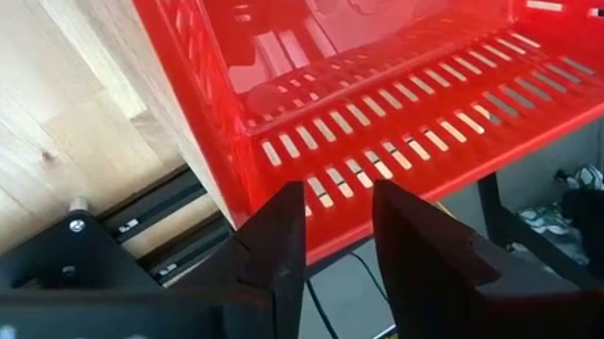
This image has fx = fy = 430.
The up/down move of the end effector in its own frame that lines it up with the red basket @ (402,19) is 3.2 centimetres up.
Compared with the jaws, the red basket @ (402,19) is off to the right.
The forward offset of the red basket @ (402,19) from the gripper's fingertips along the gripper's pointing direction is 19.4 centimetres.
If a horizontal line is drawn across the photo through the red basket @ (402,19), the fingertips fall below it.
